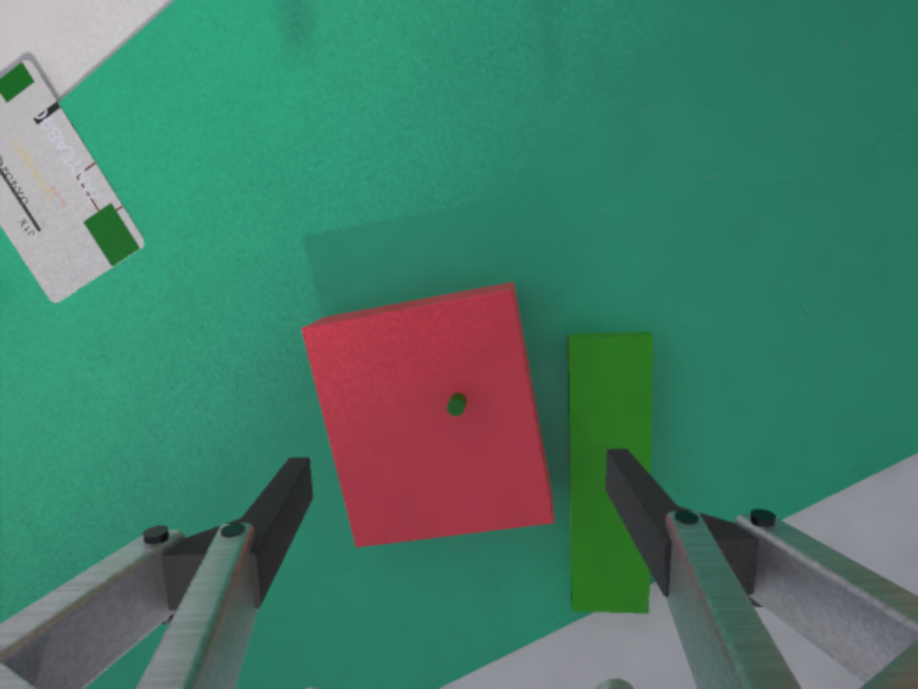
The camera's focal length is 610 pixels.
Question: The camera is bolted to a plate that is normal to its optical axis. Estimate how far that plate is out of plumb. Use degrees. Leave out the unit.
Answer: 76

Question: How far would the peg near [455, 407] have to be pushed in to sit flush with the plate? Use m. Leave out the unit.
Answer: 0.009

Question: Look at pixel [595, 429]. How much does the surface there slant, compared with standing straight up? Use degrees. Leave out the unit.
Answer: 90

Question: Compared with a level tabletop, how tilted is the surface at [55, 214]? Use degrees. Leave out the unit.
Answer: 0

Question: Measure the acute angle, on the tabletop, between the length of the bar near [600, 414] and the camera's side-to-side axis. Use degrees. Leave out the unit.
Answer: 87

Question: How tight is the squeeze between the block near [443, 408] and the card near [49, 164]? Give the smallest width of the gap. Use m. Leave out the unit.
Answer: 0.082

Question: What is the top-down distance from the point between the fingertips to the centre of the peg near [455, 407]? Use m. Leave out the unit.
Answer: 0.008

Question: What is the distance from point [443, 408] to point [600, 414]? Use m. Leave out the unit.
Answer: 0.063

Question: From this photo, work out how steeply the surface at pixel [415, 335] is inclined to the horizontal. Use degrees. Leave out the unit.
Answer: 0

